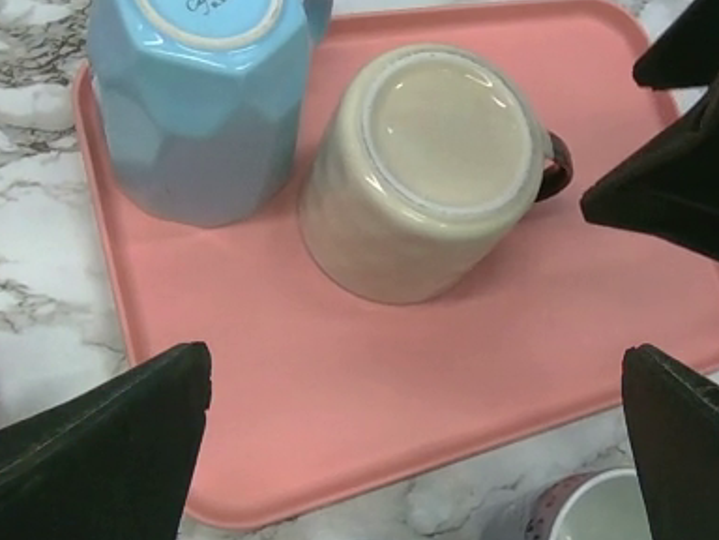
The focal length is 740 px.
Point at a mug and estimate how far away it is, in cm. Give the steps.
Position in the image: (205, 27)
Opposite edges: (89, 45), (302, 97)
Span in pixels = √((302 - 89)² + (97 - 45)²) = 219 px
Real span ≈ 7.1 cm
Distance from the camera = focal length · real span / span in pixels = 740 · 7.1 / 219 = 24.0 cm
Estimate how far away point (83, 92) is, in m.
0.315
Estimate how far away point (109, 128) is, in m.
0.272
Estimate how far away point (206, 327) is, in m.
0.310
